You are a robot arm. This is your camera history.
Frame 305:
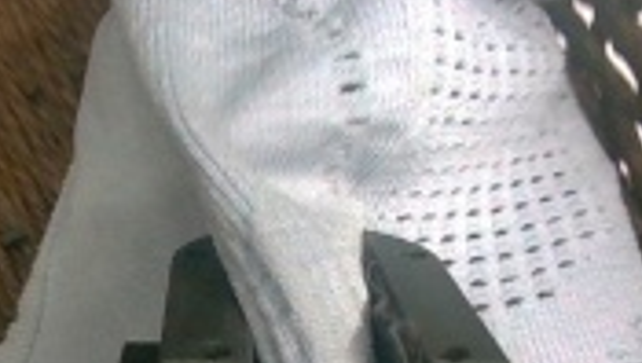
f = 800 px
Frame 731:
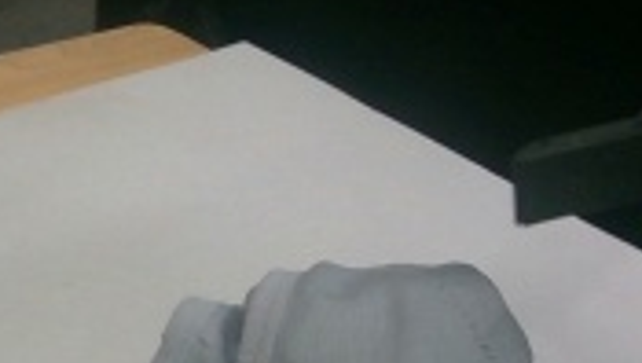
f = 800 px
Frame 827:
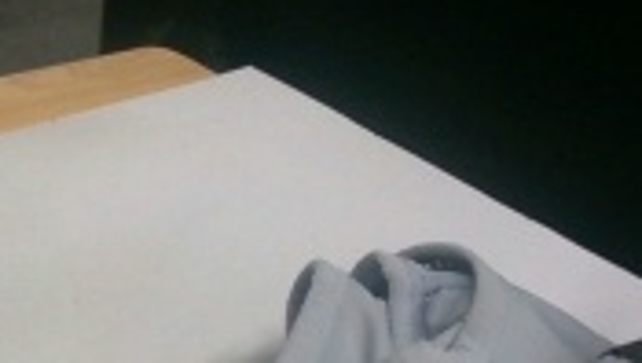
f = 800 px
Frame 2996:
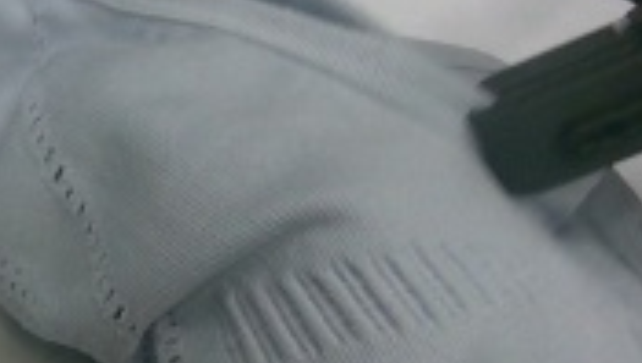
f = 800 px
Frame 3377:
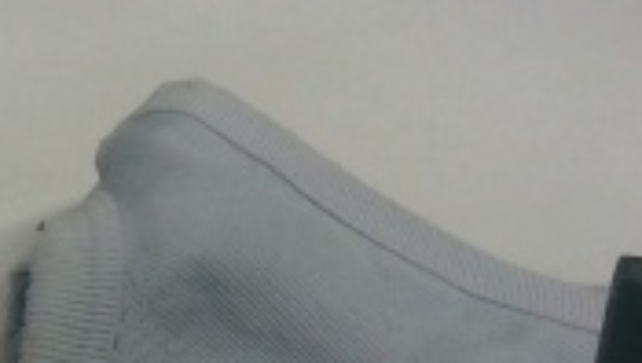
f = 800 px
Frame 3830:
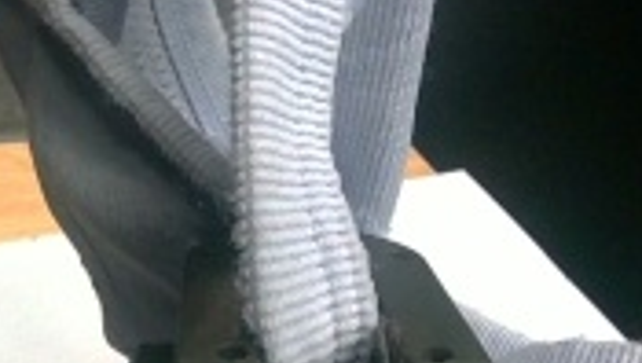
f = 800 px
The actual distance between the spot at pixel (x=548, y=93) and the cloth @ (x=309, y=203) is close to 113.2 cm.
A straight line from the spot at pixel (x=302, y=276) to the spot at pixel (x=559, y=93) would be 112.4 cm long.
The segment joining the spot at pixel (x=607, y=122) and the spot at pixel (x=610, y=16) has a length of 13.7 cm.
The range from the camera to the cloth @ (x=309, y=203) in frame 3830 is 9.0 cm.
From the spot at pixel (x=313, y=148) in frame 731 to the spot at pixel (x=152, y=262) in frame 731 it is 17.1 cm.
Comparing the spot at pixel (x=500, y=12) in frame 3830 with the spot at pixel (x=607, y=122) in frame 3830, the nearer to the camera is the spot at pixel (x=607, y=122) in frame 3830.
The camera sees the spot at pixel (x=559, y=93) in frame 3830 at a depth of 115.7 cm.
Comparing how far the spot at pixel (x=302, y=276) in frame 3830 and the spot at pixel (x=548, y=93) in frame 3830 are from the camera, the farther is the spot at pixel (x=548, y=93) in frame 3830.
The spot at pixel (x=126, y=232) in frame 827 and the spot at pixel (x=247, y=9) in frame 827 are 100.7 cm apart.
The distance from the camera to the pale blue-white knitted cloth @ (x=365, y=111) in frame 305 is 10.0 cm.
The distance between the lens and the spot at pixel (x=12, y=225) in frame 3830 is 44.5 cm.
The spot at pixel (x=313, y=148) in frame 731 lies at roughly 52.6 cm from the camera.
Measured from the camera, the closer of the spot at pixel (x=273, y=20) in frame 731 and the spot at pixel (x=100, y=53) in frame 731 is the spot at pixel (x=100, y=53) in frame 731.
